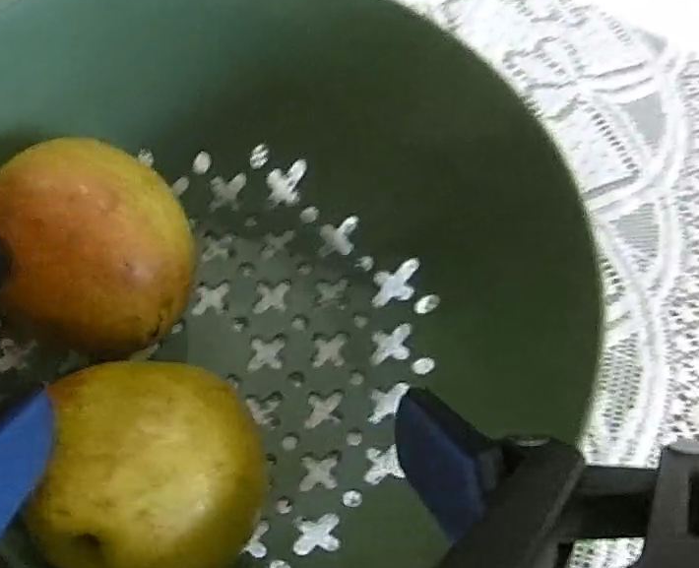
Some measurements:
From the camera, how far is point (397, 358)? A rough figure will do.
0.25 meters
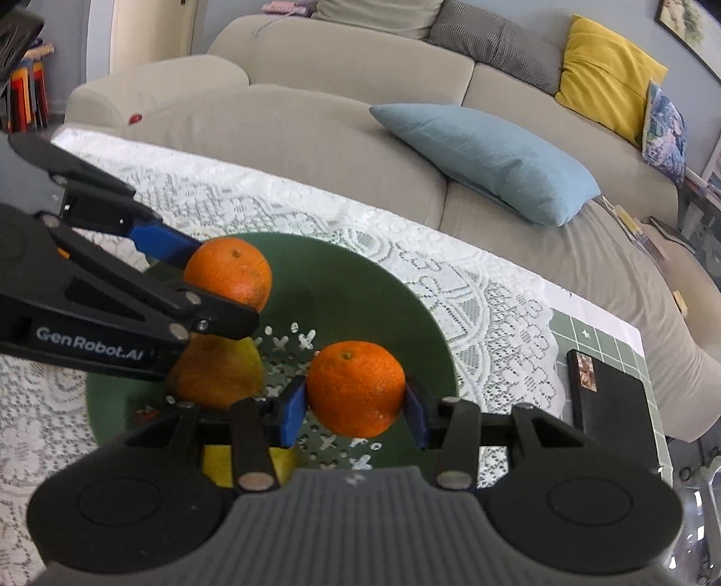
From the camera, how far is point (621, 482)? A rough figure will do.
0.04 meters
